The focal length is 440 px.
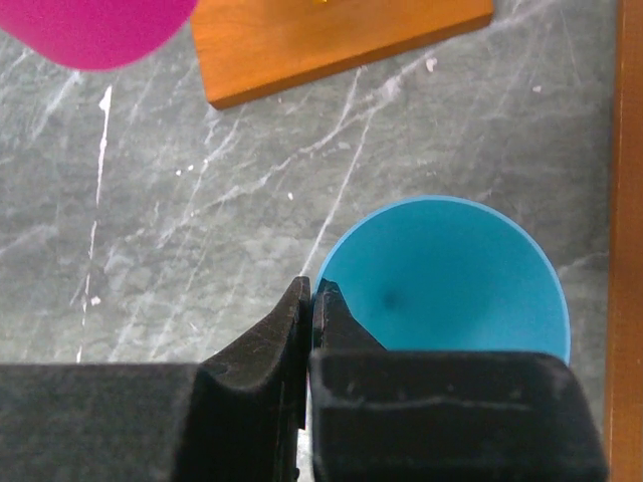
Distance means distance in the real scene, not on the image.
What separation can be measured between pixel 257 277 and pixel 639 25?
0.305m

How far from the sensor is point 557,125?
0.295 m

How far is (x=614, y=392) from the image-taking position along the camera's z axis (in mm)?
258

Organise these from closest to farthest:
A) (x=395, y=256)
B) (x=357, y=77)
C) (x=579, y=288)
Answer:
1. (x=395, y=256)
2. (x=579, y=288)
3. (x=357, y=77)

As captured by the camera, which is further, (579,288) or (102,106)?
(102,106)

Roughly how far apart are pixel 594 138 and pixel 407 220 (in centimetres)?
22.1

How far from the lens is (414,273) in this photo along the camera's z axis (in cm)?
16.8

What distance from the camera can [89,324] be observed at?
34.9 centimetres

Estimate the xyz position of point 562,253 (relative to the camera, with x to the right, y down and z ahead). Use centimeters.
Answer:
(16.3, 0.9, 28.8)

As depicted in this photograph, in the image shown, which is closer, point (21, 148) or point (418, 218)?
point (418, 218)

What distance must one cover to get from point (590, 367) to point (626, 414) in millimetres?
33

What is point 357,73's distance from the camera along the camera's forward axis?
0.324m

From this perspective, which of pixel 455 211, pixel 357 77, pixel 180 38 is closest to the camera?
pixel 455 211

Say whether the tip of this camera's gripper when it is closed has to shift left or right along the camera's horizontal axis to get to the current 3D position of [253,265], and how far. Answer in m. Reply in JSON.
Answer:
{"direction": "left", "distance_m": 0.049}

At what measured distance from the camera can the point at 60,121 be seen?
1.209 ft

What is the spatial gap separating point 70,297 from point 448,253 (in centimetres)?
31.8

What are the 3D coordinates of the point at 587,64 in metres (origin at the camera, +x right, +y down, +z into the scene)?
(0.185, -0.123, 0.294)

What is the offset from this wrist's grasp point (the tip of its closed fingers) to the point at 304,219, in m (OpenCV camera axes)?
(-0.011, -0.034, 0.174)

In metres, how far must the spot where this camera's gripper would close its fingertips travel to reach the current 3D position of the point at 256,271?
0.183

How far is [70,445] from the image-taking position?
31 mm

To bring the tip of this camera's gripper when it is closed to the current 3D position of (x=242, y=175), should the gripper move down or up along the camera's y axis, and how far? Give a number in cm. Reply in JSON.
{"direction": "up", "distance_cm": 6.8}

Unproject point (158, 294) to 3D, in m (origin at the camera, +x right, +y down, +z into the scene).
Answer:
(-0.126, 0.041, 0.340)

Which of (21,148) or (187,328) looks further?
(21,148)

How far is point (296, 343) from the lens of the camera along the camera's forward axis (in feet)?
0.303

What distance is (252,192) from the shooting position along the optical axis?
332 mm

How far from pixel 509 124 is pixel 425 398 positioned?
31.1 centimetres
